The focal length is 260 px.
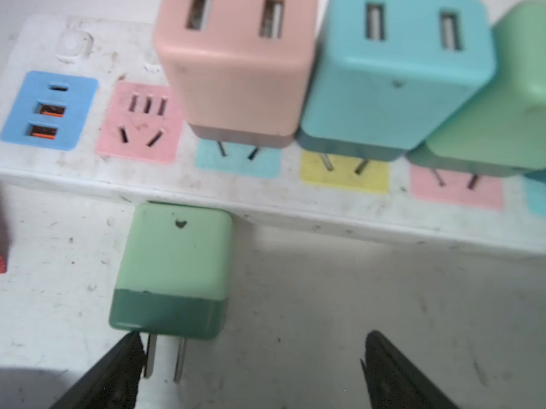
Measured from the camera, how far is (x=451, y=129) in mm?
81

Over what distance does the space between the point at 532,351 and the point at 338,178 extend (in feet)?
0.354

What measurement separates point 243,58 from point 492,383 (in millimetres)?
150

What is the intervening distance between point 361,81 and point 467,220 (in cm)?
7.0

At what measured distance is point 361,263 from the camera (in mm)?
125

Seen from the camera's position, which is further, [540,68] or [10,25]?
[10,25]

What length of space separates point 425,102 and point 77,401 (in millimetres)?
114

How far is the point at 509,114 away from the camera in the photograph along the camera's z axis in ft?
0.227

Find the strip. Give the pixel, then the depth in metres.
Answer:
[285,208], 0.101 metres

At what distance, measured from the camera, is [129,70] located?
0.111 meters

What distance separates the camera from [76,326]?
11.1cm

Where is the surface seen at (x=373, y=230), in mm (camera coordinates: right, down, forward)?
(40, 10, 107)

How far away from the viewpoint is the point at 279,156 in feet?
0.342

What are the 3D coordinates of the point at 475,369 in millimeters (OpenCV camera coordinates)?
(84, 64, 116)

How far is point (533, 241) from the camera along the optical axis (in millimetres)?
102

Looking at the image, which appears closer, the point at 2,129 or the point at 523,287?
the point at 2,129

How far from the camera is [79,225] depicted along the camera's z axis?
0.122m

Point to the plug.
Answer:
[173,264]

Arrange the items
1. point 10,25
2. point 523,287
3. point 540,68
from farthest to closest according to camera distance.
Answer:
point 10,25, point 523,287, point 540,68
